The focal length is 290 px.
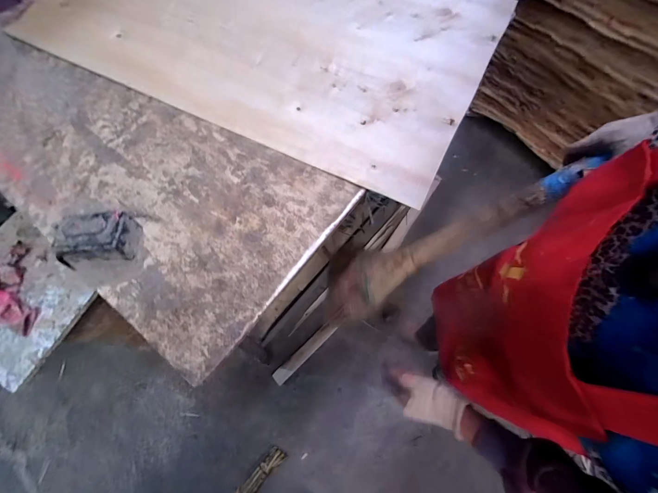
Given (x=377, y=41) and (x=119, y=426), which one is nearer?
(x=377, y=41)

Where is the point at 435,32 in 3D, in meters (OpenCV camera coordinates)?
(0.270, -0.544, 0.732)

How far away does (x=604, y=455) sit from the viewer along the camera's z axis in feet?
0.632

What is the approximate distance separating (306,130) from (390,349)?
921mm

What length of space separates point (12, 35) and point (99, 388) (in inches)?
51.15

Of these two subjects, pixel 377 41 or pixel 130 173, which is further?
pixel 377 41

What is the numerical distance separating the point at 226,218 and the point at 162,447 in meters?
1.150

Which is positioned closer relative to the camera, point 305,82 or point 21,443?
point 305,82

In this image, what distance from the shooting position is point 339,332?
122.2cm

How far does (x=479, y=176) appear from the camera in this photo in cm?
136.5

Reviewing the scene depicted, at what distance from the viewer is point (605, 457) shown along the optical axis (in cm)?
19.2

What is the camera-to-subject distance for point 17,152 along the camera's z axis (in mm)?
629

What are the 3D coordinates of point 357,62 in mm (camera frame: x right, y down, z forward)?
(69, -439, 690)

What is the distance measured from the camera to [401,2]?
768 millimetres

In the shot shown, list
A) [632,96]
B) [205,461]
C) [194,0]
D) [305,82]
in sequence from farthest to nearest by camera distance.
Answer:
[205,461] > [632,96] > [194,0] > [305,82]

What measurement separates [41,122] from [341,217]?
0.725 meters

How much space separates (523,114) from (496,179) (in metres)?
0.294

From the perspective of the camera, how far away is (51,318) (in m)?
0.833

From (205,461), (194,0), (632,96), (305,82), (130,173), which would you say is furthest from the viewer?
(205,461)

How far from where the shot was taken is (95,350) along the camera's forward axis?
4.340 ft

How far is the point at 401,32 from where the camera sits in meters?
0.737

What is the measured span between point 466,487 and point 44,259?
1.663 m

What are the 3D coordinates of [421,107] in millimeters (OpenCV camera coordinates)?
(208, -311, 647)
